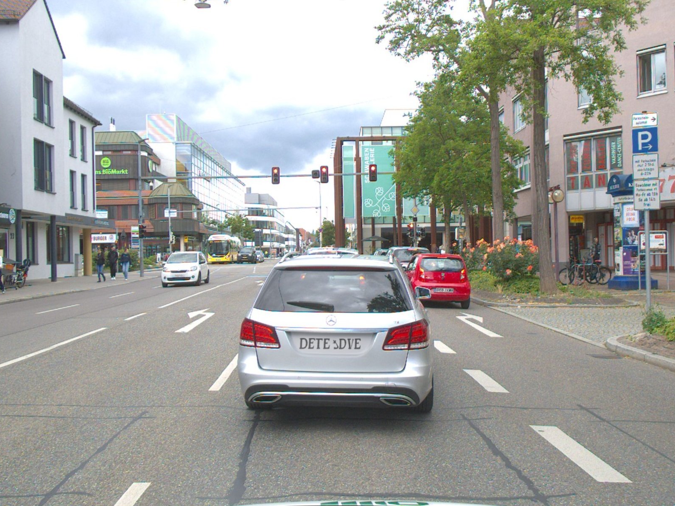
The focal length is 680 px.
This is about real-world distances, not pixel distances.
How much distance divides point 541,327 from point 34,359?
9787mm

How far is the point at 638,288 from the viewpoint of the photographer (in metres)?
25.0

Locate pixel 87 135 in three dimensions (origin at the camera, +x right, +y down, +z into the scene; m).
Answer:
(-17.37, -7.75, 47.24)

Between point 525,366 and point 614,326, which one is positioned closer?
point 525,366

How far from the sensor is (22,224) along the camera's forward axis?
1241 inches

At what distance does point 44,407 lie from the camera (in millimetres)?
6632

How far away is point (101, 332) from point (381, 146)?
62611 millimetres

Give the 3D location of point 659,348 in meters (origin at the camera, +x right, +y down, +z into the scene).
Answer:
(4.83, 1.37, 10.24)

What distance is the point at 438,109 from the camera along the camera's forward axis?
102 ft

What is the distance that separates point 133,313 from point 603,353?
10736mm

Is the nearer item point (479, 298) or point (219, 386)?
point (219, 386)

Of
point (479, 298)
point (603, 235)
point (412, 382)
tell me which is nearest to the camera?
point (412, 382)

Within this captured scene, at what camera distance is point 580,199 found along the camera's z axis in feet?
121

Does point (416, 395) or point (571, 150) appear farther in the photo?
point (571, 150)

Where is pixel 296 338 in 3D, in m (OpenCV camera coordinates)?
(-0.34, 0.68, 5.68)

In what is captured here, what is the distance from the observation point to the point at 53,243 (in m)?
35.7

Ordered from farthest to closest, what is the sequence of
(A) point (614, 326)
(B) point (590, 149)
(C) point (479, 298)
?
(B) point (590, 149), (C) point (479, 298), (A) point (614, 326)

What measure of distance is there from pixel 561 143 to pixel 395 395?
115 feet

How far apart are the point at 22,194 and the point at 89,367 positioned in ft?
82.8

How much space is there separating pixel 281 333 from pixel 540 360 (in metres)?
5.40

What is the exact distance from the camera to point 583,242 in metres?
41.1

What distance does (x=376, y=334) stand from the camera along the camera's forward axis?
5.70 metres

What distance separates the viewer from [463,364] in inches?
361
